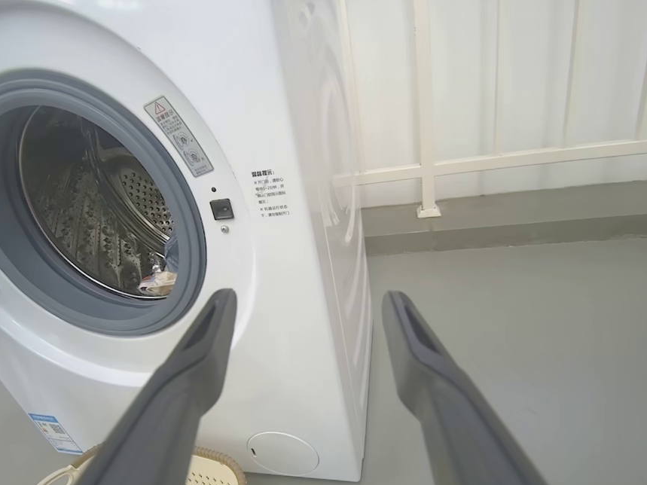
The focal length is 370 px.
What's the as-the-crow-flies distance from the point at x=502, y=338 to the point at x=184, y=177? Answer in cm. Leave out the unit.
73.3
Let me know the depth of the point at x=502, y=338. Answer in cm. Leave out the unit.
80.2
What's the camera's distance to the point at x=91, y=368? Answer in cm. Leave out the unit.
51.9
